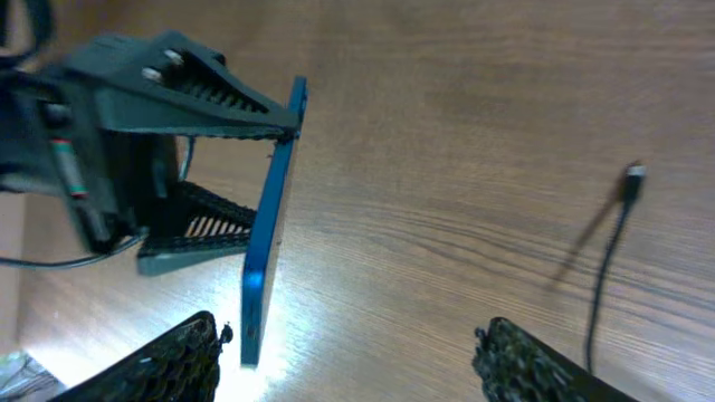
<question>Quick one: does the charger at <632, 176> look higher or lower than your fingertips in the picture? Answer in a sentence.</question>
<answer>In the picture, the charger at <632, 176> appears higher than the fingertips.</answer>
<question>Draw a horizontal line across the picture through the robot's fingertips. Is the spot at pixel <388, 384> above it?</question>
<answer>No.</answer>
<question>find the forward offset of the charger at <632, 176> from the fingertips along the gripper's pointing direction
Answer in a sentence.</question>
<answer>The axial distance from the jaws to the charger at <632, 176> is 15.7 centimetres.</answer>
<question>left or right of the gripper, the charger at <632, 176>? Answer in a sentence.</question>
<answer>Horizontally, the charger at <632, 176> is offset from the gripper to the right.</answer>
